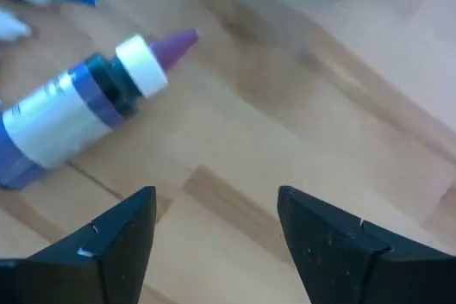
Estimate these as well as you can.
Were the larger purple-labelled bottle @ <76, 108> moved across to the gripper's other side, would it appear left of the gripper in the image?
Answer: no
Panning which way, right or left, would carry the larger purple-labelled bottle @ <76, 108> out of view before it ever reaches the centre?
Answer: right
